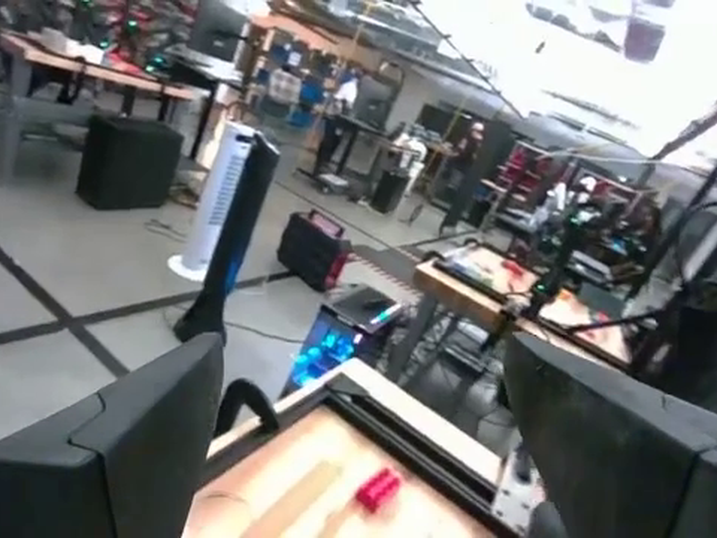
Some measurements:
Input: how far away is the point at 344,111 from the camera in this shot
Output: Approximately 18.2 feet
Input: Estimate the distance between the camera and the point at 314,353.
Output: Approximately 6.7 feet
Input: Could you check which is nearer to the camera, the point at 611,79 or the point at 375,455?
Output: The point at 375,455
Input: i need the depth for the point at 281,126
Output: Approximately 18.3 feet
